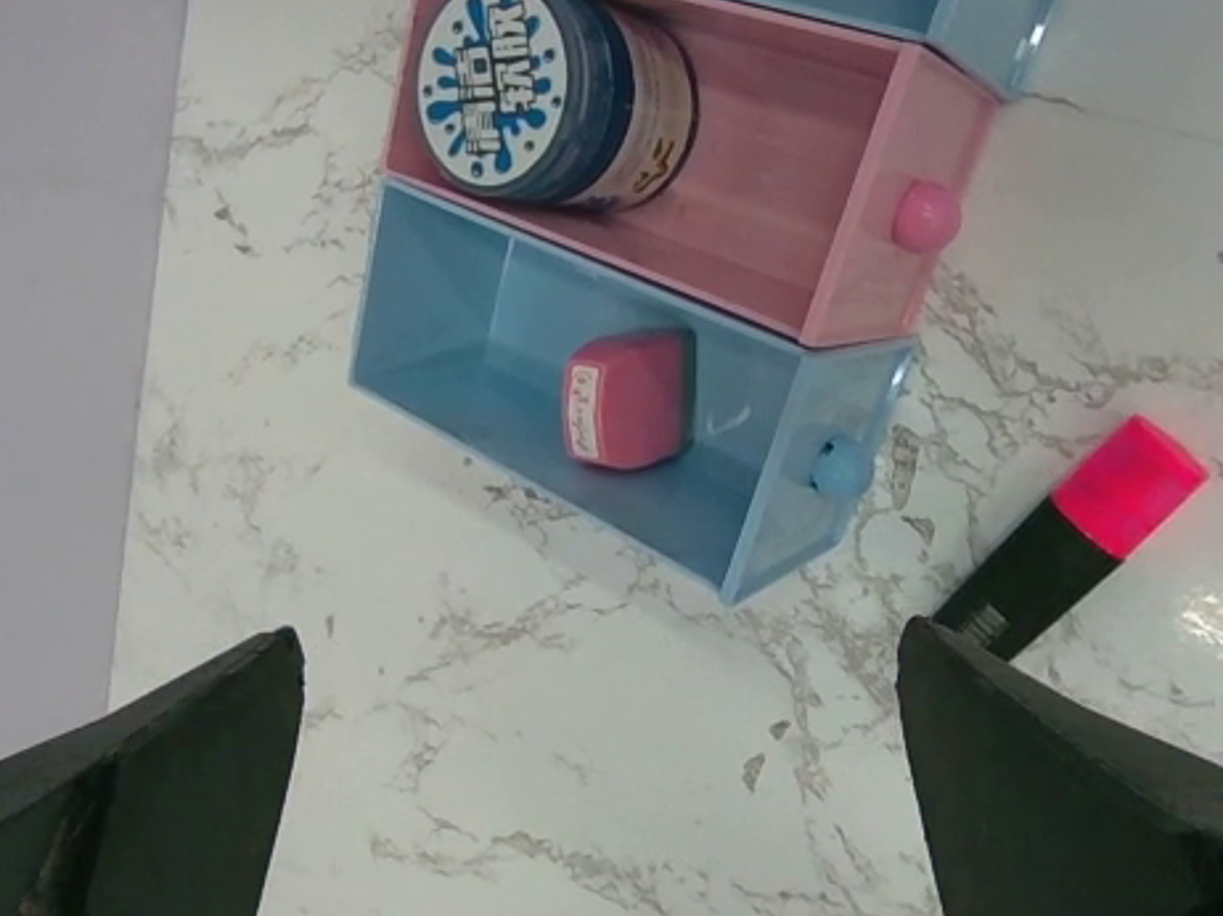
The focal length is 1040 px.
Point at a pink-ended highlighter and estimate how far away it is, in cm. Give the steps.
Position in the image: (1136, 477)
Opposite edges: (1035, 510), (1103, 577)
Size in the image = √((1103 - 1035)² + (577 - 510)²) = 95 px
Physical size ≈ 2.6 cm
Depth = focal length × physical size / size in the image = 1040 × 2.6 / 95 = 28.5 cm
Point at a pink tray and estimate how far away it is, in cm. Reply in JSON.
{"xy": [808, 218], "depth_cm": 33.5}
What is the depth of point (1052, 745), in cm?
9.8
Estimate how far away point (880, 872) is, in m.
0.360
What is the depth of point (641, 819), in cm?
41.6
